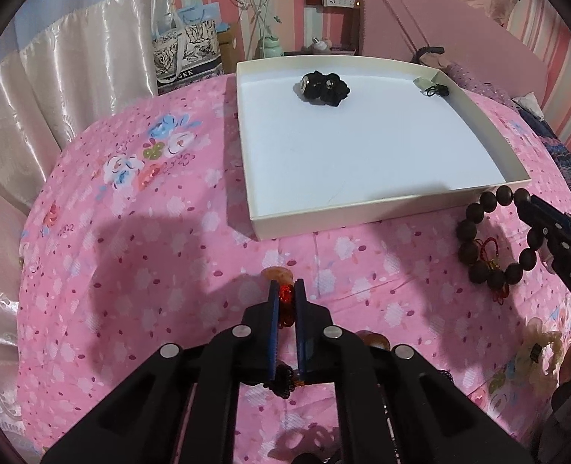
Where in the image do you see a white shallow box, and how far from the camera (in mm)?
(376, 210), 153 mm

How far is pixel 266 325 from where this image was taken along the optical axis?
0.079m

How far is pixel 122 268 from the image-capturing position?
14.6cm

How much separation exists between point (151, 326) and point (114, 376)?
2.36 inches

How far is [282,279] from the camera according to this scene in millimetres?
144

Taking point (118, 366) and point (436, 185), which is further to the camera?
point (436, 185)

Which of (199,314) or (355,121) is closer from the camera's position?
(199,314)

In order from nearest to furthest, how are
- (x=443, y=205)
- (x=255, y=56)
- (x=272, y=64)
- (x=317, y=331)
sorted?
(x=317, y=331) < (x=443, y=205) < (x=272, y=64) < (x=255, y=56)

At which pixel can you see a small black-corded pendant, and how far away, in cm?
(435, 88), 25.5 cm

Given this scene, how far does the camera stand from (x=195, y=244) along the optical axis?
165 mm

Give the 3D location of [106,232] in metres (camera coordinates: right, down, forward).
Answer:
(-0.162, 0.001, 0.164)

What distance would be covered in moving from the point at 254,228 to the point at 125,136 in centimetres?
23.5

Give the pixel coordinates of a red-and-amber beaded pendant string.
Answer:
(286,296)

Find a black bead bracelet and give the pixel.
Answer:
(322, 87)

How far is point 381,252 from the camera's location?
16.1cm

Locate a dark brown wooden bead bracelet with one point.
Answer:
[474,249]

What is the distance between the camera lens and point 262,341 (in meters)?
0.071

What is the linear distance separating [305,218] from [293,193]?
4.4cm

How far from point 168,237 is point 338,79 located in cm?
26.1

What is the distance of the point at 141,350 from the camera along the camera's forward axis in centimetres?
12.8

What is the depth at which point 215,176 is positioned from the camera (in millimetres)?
193

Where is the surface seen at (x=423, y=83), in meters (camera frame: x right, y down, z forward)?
(0.220, -0.236, 0.265)
